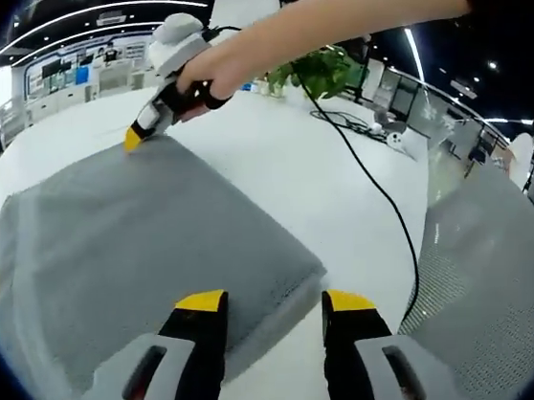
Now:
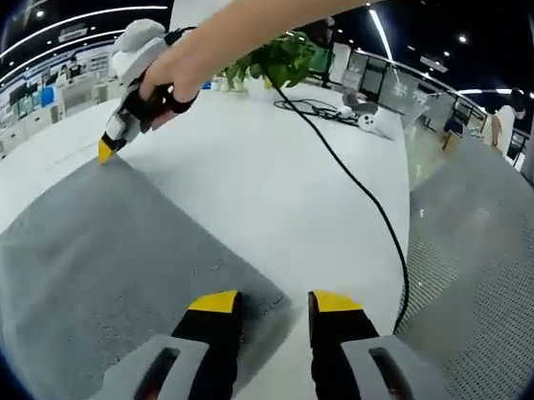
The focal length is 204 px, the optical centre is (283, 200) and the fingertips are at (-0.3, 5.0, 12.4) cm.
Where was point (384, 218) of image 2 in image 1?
[402, 225]
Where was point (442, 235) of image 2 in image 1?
[454, 258]
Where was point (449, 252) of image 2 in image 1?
[459, 272]
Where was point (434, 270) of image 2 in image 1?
[444, 286]
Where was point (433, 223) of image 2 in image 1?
[448, 247]
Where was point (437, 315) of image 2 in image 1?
[444, 326]
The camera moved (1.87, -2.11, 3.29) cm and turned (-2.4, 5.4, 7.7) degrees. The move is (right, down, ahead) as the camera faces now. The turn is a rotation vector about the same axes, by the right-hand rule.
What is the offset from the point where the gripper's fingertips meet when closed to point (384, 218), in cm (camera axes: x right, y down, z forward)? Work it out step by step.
In image 1: (402, 225)
Lens distortion: large, but it has little effect on this depth
Without the rotation = (402, 225) rotated by (2.4, -5.4, -7.7) degrees = (379, 201)
Parallax in y = 201 − 218 = -17 px
Pixels from centre = 201 − 200 = 1 px
Depth = (focal length × move down − pixels from centre × move ahead) / parallax = (204 × (-2.11) − 1 × 3.29) / (-17) = (-430.44 − 3.29) / (-17) = -433.73 / (-17) = 25.5 cm
Right of the camera ≈ 13.8 cm
Down from the camera ≈ 2.5 cm
From the fingertips = (right, down, depth) − fingertips = (13.8, 2.5, 25.5) − (-0.3, 5.0, 12.4) = (14.1, -2.5, 13.1) cm
If I closed now, would that point be between the fingertips? no
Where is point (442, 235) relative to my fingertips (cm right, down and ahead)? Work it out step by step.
In image 1: (454, 258)
Lens distortion: too large to triangulate
Depth ≈ 19.3 cm
Right of the camera ≈ 19.8 cm
Down from the camera ≈ 4.4 cm
From the fingertips = (right, down, depth) − fingertips = (19.8, 4.4, 19.3) − (-0.3, 5.0, 12.4) = (20.1, -0.6, 6.9) cm
If I closed now, would that point be between the fingertips? no
